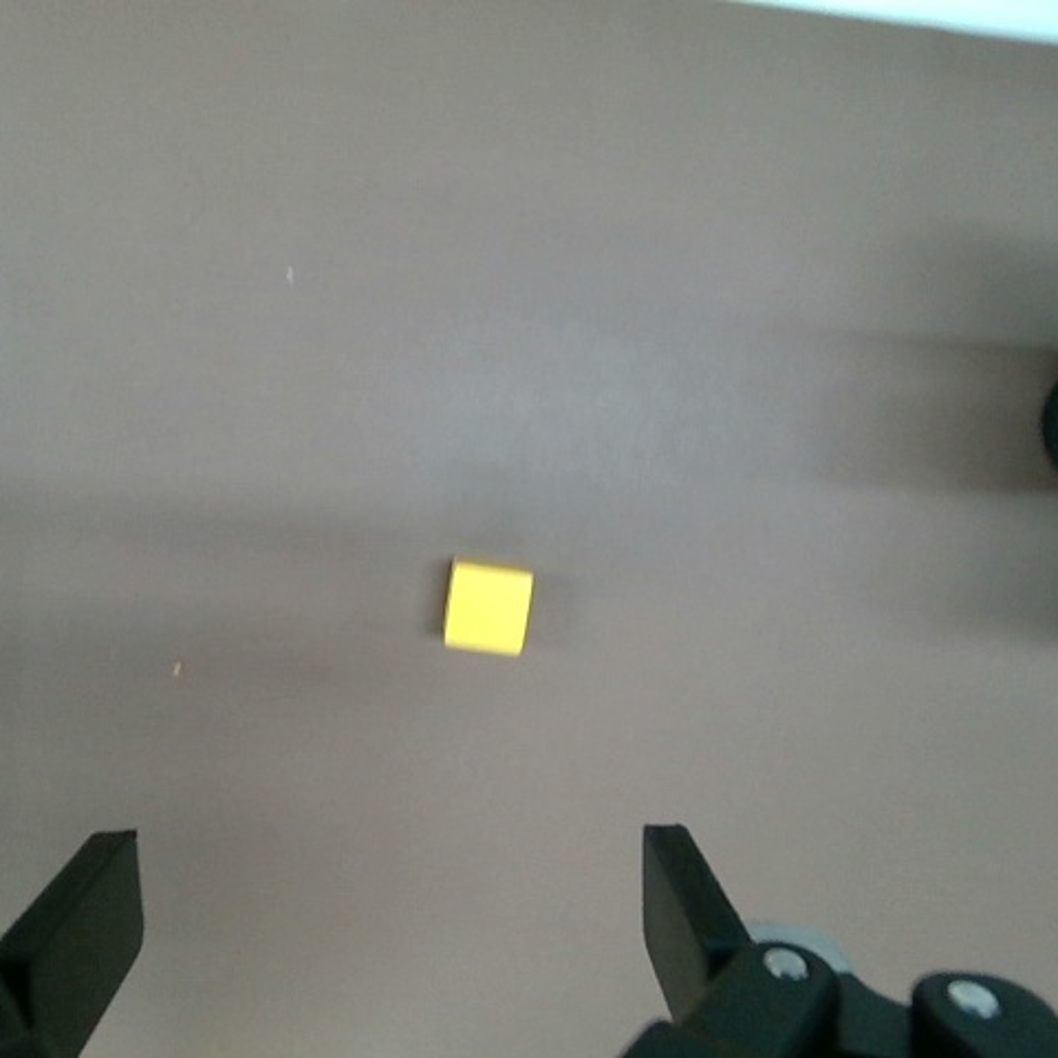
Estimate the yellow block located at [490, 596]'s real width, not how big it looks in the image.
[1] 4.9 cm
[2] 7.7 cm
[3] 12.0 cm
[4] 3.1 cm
[1] 4.9 cm
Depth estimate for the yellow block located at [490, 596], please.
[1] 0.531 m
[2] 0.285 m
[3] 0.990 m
[1] 0.531 m
